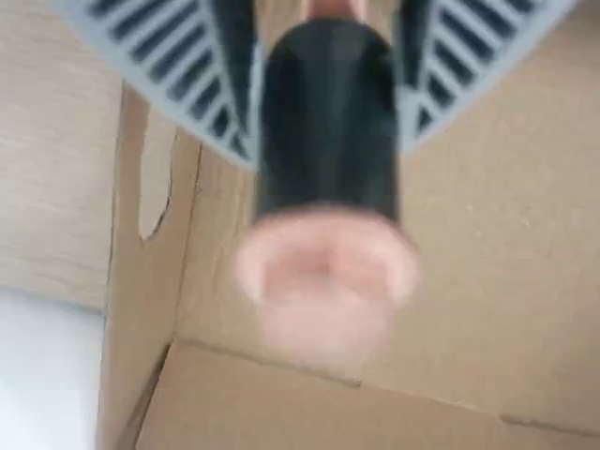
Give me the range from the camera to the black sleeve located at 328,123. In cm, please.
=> I'd say 10.0 cm.
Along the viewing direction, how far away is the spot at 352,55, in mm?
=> Close to 110 mm.
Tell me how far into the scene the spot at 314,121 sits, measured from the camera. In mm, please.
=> The depth is 101 mm.
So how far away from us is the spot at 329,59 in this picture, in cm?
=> Estimated at 10.8 cm.
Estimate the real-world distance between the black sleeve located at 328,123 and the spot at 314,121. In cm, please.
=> Roughly 0.3 cm.
